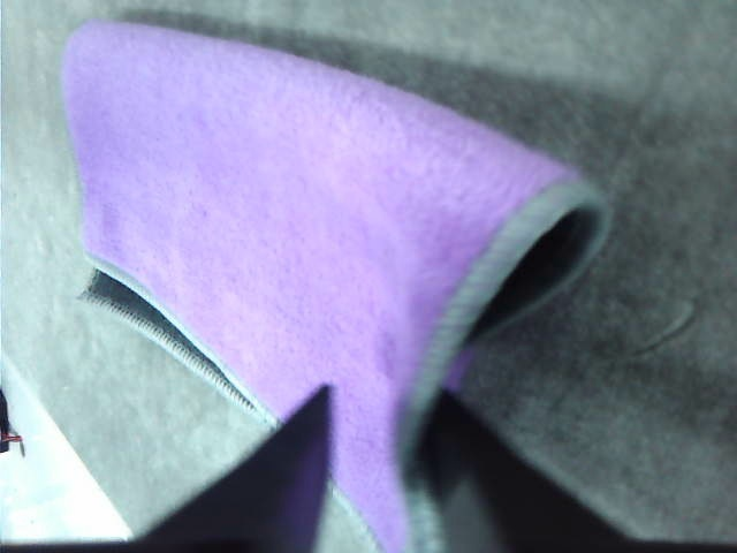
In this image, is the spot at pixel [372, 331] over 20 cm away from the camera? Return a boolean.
False
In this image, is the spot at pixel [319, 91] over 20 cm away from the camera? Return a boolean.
False
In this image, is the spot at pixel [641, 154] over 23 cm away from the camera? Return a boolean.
False
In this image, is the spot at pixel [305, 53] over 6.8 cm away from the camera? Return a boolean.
True
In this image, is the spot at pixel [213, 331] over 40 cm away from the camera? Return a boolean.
False
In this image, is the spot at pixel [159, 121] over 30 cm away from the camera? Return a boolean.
False
